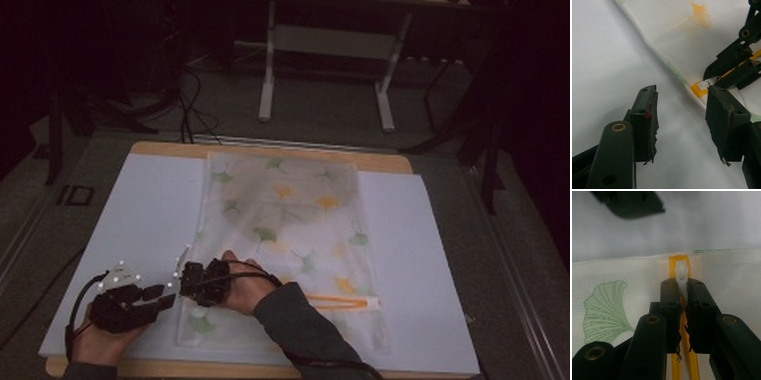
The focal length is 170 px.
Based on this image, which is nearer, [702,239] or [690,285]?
[690,285]

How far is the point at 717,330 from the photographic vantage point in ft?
0.228

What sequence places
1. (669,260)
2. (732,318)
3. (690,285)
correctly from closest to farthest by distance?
(732,318)
(690,285)
(669,260)

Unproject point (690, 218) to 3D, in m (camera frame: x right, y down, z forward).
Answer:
(0.019, -0.053, 0.136)

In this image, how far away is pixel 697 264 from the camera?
122 millimetres

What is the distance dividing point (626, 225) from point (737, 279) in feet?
0.312

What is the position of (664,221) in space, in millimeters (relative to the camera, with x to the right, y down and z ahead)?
(-2, -50, 134)

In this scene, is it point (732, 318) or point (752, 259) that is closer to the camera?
point (732, 318)

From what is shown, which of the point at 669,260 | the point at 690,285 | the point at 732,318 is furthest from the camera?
the point at 669,260

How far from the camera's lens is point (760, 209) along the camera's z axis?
141 mm

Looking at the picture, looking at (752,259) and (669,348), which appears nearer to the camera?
(669,348)

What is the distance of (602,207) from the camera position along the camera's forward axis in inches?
5.14

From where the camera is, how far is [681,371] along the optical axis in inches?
4.15

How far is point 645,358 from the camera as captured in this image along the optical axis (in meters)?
0.051

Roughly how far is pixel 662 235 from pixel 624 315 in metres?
0.067

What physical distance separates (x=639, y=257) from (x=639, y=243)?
1.1 cm

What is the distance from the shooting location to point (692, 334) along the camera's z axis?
0.079 metres

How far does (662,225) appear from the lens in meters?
0.133

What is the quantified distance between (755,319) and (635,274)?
0.098 metres

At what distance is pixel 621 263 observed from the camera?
0.419ft

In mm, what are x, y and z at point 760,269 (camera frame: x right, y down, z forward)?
(74, -13, 135)

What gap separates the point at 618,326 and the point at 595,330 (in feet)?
0.053

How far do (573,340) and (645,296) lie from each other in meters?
0.060
